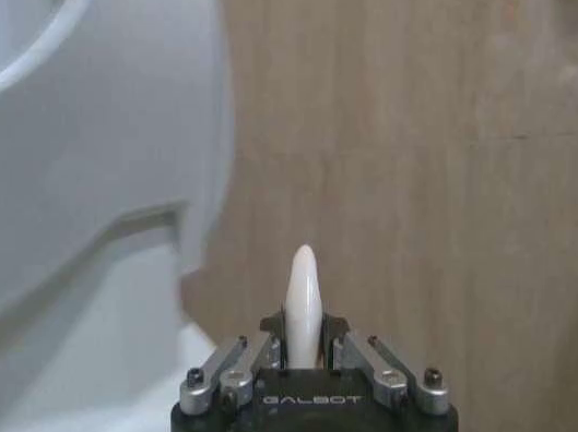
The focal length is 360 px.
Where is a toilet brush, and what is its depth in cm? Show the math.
Location: (304, 298)
Opposite edges: (283, 308), (321, 306)
Apparent span = sqrt((321 - 283)**2 + (308 - 306)**2) = 38 px
True span ~ 2.2 cm
Distance from the camera = focal length * true span / apparent span = 360 * 2.2 / 38 = 20.8 cm
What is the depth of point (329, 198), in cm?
48.2
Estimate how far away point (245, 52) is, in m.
0.55
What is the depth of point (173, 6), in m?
0.22
